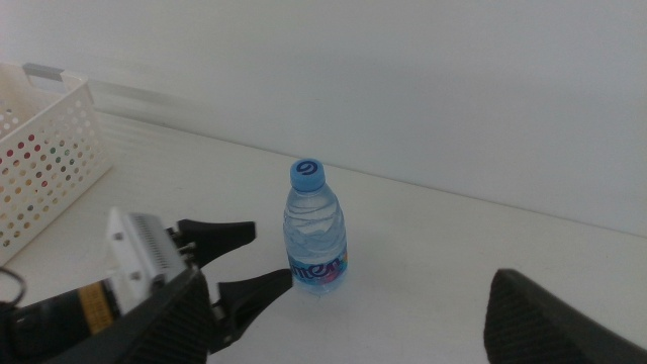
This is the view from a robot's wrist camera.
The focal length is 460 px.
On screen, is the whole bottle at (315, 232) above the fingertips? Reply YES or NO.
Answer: YES.
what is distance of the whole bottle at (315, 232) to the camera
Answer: It's roughly 44.2 centimeters from the lens.
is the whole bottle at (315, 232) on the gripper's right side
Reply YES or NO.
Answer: NO
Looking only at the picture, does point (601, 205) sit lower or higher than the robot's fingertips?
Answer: In the picture, point (601, 205) appears higher than the robot's fingertips.
